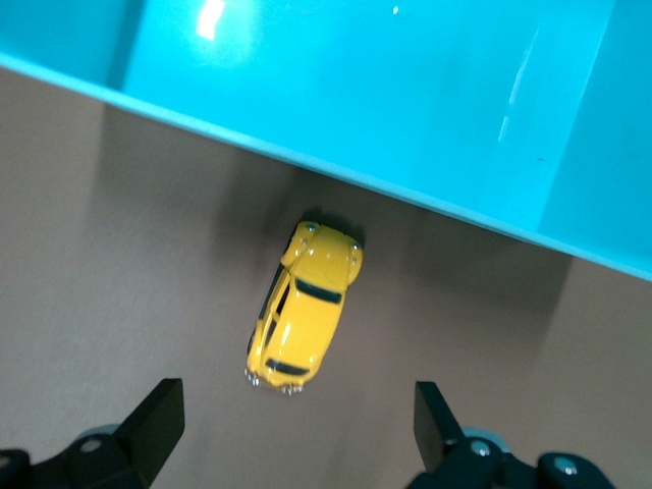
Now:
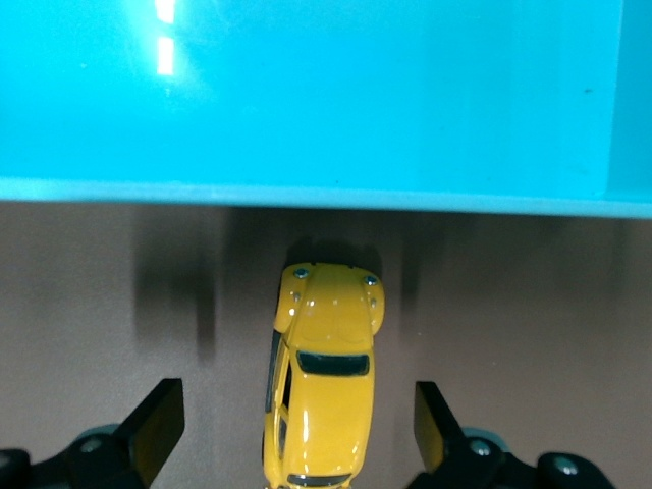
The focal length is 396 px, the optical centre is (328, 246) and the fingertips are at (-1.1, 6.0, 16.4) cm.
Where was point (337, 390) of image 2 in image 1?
[316, 309]
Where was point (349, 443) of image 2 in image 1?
[314, 348]
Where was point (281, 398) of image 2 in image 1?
[276, 307]
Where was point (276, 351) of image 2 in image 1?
[278, 278]
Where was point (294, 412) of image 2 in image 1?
[284, 316]
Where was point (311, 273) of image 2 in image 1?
[317, 230]
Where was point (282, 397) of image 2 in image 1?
[277, 306]
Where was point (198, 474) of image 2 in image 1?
[197, 350]
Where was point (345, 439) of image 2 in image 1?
[312, 343]
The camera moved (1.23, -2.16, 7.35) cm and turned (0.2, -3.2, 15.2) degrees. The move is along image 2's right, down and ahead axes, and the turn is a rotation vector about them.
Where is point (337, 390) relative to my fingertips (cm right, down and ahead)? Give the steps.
Same point in image 1: (316, 309)
Lens distortion: small
Without the rotation = (316, 309) rotated by (-0.2, 3.2, -15.2) degrees = (355, 308)
Disparity in y = 308 - 390 = -82 px
Pixels from centre = 308 - 246 = 62 px
Depth = (focal length * move down - pixels from centre * move ahead) / disparity = (396 * (-2.16) - 62 * 7.35) / (-82) = (-855.36 - 455.7) / (-82) = -1311.06 / (-82) = 16.0 cm
Right of the camera = (x - centre x) * depth / focal length = (337 - 328) * 16.0 / 396 = 0.4 cm
Down from the camera = (y - centre y) * depth / focal length = (390 - 246) * 16.0 / 396 = 5.8 cm
From the fingertips = (right, down, depth) - fingertips = (0.4, 5.8, 16.0) - (-1.1, 6.0, 16.4) = (1.5, -0.2, -0.4) cm
If I closed now, would that point be between the fingertips? yes
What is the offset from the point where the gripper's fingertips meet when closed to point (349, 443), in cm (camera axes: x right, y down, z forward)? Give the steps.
Same point in image 1: (314, 348)
Lens distortion: small
Without the rotation = (314, 348) rotated by (-0.2, 3.2, -15.2) degrees = (363, 347)
Disparity in y = 347 - 443 = -96 px
Pixels from centre = 347 - 246 = 101 px
Depth = (focal length * move down - pixels from centre * move ahead) / disparity = (396 * (-2.16) - 101 * 7.35) / (-96) = (-855.36 - 742.35) / (-96) = -1597.71 / (-96) = 16.6 cm
Right of the camera = (x - centre x) * depth / focal length = (349 - 328) * 16.6 / 396 = 0.9 cm
Down from the camera = (y - centre y) * depth / focal length = (443 - 246) * 16.6 / 396 = 8.3 cm
From the fingertips = (right, down, depth) - fingertips = (0.9, 8.3, 16.6) - (-1.1, 6.0, 16.4) = (2.0, 2.3, 0.2) cm
If I closed now, would that point be between the fingertips? no
